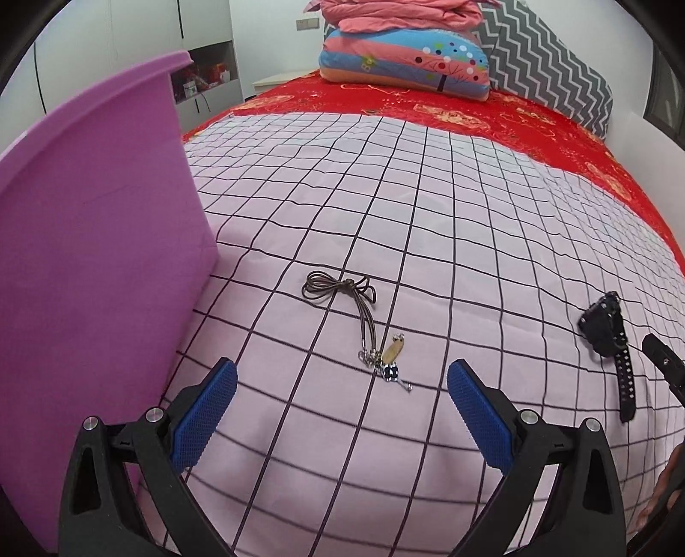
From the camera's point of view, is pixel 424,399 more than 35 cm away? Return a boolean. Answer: false
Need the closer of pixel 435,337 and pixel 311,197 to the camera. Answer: pixel 435,337
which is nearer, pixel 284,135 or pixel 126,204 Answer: pixel 126,204
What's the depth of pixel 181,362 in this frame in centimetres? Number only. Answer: 16.9
